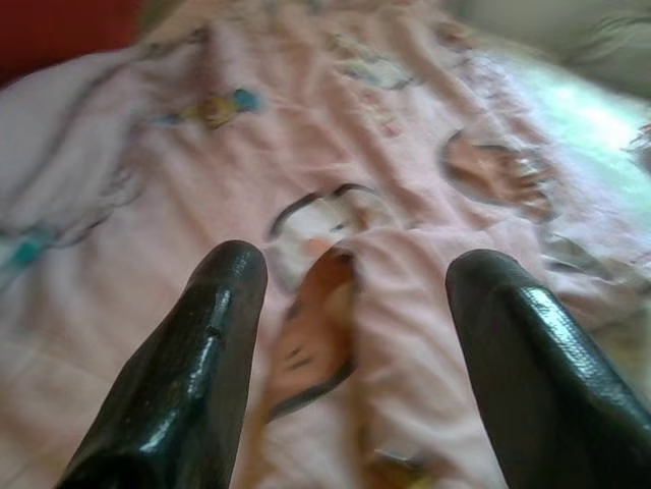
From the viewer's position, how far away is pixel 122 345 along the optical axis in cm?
28.9

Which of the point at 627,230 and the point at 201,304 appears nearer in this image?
the point at 201,304

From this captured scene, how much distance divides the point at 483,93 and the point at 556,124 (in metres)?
0.238

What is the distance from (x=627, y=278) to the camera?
448 millimetres

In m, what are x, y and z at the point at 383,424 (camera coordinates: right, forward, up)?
(0.035, 0.249, -0.109)

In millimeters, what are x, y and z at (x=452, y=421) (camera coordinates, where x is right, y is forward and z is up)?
(77, 249, -108)

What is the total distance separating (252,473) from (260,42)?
0.637m

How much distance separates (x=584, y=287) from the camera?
1.400ft

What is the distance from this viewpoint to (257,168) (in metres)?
0.466

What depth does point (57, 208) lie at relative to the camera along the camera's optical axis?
335 millimetres

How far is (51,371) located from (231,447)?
0.830ft

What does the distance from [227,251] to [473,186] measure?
0.544m

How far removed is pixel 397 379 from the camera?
265mm

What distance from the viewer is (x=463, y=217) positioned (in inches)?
20.48

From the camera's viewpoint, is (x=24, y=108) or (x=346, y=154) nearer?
(x=24, y=108)

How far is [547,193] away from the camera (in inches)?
24.73

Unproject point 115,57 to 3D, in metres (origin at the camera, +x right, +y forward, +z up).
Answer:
(-0.268, 0.524, 0.238)

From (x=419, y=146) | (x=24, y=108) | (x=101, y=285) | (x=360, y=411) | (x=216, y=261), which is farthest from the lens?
(x=419, y=146)

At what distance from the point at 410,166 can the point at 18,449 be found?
499 millimetres

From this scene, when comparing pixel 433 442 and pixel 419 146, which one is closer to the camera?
pixel 433 442

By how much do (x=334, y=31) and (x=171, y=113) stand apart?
0.495m

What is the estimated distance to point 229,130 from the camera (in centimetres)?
48.7

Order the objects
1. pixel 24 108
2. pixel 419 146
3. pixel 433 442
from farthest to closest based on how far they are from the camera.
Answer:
pixel 419 146, pixel 24 108, pixel 433 442
